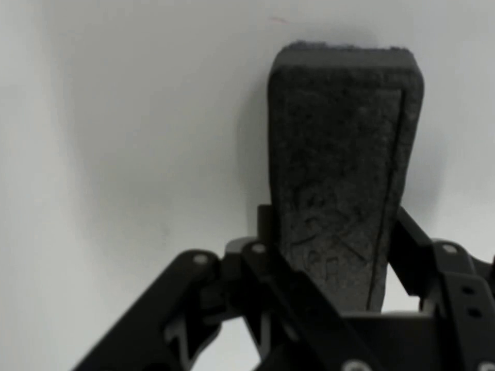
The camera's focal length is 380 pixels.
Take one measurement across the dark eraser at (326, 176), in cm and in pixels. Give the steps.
Actual size ≈ 4.8 cm
Opposite edges: (269, 173), (404, 181)
Size in the image = √((404 − 269)² + (181 − 173)²) = 135 px
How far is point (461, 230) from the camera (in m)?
0.198
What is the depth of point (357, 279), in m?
0.157
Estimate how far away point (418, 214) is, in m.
0.200
